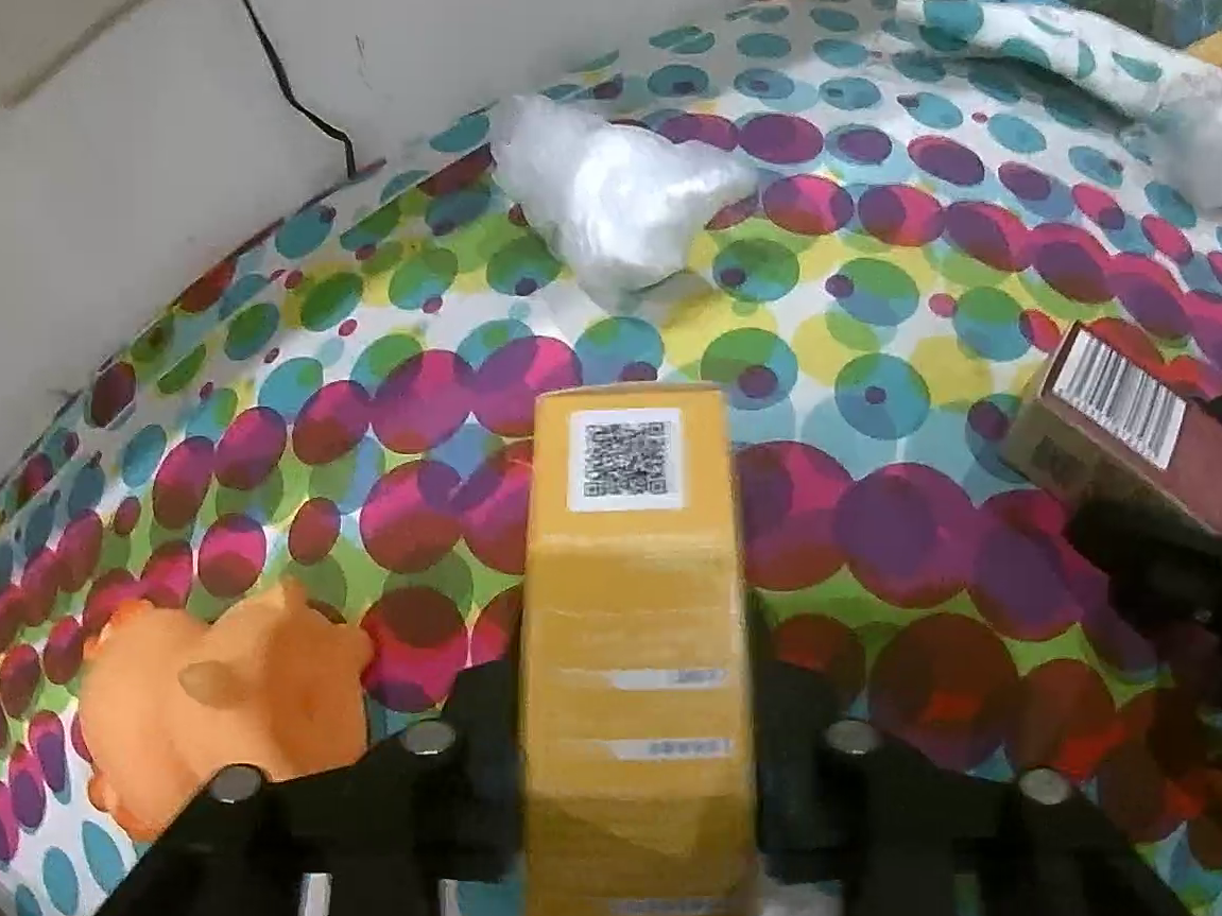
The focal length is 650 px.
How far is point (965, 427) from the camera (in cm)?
14.5
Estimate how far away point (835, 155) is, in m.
0.196
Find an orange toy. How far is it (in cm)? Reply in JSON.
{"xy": [175, 701], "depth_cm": 9.4}
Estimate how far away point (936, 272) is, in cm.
16.7
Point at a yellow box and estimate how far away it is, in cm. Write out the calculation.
Pixel: (635, 672)
Endpoints: (522, 675), (747, 671)
Span in the image = √((747 - 522)² + (675 - 671)²) = 225 px
True span ≈ 3.0 cm
Depth = focal length · true span / span in the image = 650 · 3.0 / 225 = 8.7 cm
